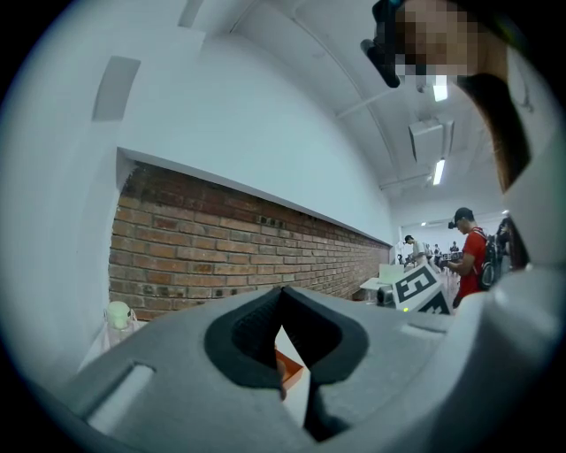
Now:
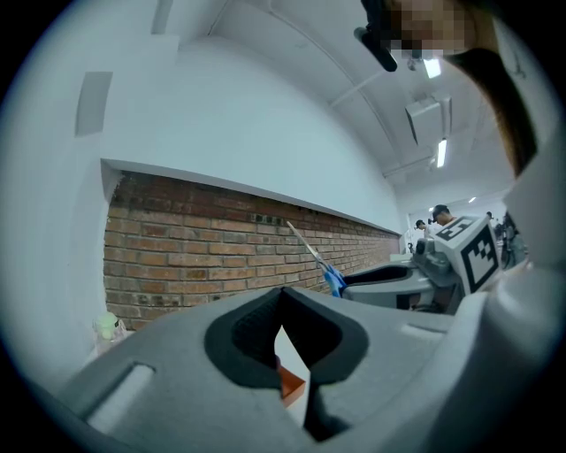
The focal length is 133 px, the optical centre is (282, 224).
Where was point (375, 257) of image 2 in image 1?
[365, 265]
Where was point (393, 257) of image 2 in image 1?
[382, 267]
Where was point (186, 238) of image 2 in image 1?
[195, 233]
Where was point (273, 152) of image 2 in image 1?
[283, 160]
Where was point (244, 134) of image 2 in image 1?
[258, 140]
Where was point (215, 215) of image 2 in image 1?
[224, 214]
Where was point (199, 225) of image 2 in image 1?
[209, 222]
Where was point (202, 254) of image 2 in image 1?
[210, 249]
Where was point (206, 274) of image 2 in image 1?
[212, 269]
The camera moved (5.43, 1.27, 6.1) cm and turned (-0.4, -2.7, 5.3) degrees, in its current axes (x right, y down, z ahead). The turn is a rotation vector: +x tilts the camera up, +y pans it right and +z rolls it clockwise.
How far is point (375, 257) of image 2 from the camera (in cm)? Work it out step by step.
Same point in image 1: (365, 265)
Lens distortion: too large to triangulate
Depth ≈ 184.2 cm
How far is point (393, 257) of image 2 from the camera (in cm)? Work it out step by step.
Same point in image 1: (382, 267)
Lens distortion: too large to triangulate
Depth ≈ 147.0 cm
